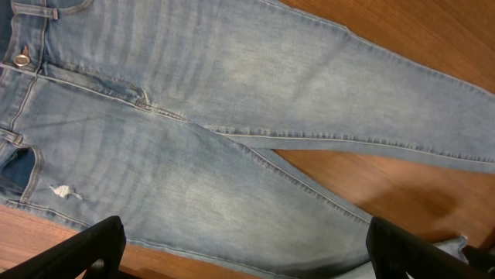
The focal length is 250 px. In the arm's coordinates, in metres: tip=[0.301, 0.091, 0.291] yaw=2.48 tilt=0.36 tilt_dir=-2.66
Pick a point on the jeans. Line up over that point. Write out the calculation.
Jeans: pixel (165, 86)
Where the gripper would land: (218, 136)
Offset right in the image ≈ -0.076 m
Offset up in the image ≈ 0.074 m
Image right, in the arm's axes = (cos(yaw), sin(yaw)) = (cos(2.48), sin(2.48)) = (-0.789, 0.614)
Image up, in the arm's axes = (-sin(yaw), cos(yaw)) = (-0.614, -0.789)
Move = offset right × image right + offset up × image up = -0.076 × (-0.789, 0.614) + 0.074 × (-0.614, -0.789) = (0.015, -0.105) m
Goal = tip + move = (0.301, 0.091) + (0.015, -0.105) = (0.316, -0.014) m
Distance to move = √(0.015² + (-0.105)²) = 0.106 m
Lined up before moving (within 0.02 m)? 0.106 ≥ 0.02, so no
